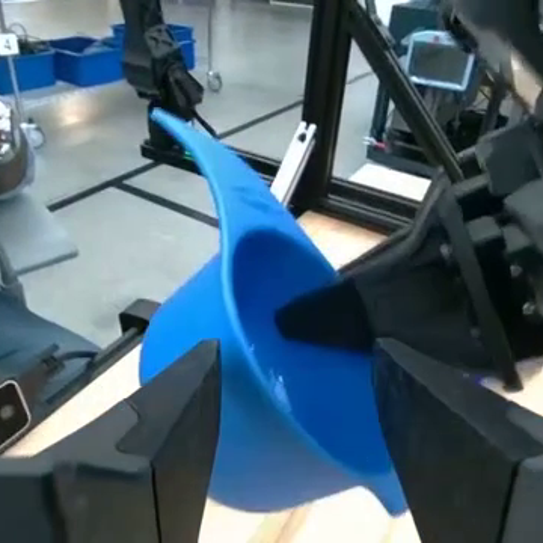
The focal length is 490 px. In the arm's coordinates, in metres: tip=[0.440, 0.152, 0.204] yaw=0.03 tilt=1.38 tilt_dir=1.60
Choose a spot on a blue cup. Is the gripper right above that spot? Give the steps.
Blue cup: at (300, 451)
Where the gripper would land: (285, 477)
Offset right in the image ~ 0.002 m
Offset up in the image ~ -0.008 m, after correcting for the viewing angle (in raw pixels, the point is above the landing spot)
Image right, in the arm's axes = (cos(yaw), sin(yaw)) = (cos(0.03), sin(0.03)) = (1.000, 0.030)
Image up, in the arm's axes = (-sin(yaw), cos(yaw)) = (-0.030, 1.000)
Move = offset right * image right + offset up * image up = 0.002 * (1.000, 0.030) + (-0.008) * (-0.030, 1.000) = (0.002, -0.008) m
New position = tip + move = (0.440, 0.152) + (0.002, -0.008) = (0.442, 0.144) m
Distance to move = sqrt(0.002**2 + (-0.008)**2) = 0.008 m
Lined up (within 0.02 m)? 0.008 < 0.02, so yes
